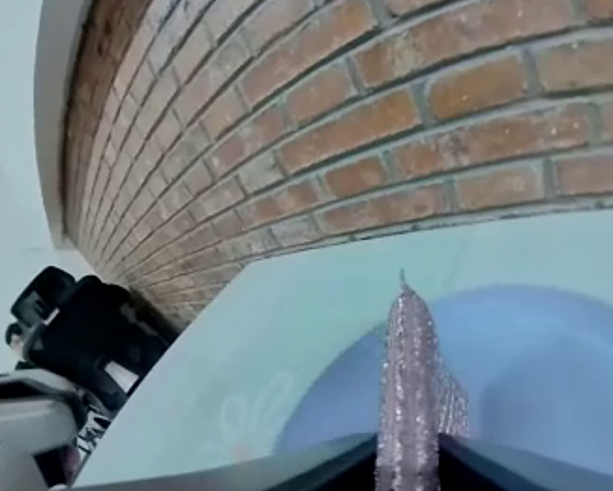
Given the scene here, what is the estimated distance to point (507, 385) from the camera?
0.127 m

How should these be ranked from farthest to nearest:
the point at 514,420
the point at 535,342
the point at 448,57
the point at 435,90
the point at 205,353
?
the point at 205,353 > the point at 435,90 > the point at 448,57 > the point at 535,342 > the point at 514,420

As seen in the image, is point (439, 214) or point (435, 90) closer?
point (435, 90)

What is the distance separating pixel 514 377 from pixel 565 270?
0.400 ft

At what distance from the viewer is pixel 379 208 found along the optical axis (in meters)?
0.404

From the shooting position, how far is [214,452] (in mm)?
240

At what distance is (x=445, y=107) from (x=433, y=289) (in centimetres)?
20.0

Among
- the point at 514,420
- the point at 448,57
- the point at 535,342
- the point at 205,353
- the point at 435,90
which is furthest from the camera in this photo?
the point at 205,353

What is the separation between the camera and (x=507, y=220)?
28.1cm

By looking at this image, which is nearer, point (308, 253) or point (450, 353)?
point (450, 353)

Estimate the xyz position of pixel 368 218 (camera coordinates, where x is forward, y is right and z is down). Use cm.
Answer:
(42.7, 9.1, -4.3)

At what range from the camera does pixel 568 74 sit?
0.176m

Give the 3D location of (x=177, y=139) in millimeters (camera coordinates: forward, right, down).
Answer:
(596, -269, -216)

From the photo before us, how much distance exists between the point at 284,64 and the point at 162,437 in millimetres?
489

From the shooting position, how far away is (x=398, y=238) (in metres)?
0.385

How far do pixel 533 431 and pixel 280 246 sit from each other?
53.9cm

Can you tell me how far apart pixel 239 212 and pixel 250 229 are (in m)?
0.041

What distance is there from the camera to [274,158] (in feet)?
1.542

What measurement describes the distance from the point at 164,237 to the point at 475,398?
38.56 inches

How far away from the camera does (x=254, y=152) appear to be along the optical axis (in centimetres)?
49.1

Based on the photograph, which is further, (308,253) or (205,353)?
(308,253)

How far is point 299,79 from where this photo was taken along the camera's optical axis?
36.6 centimetres

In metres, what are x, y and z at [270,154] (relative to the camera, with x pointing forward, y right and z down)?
(0.470, -0.060, -0.143)
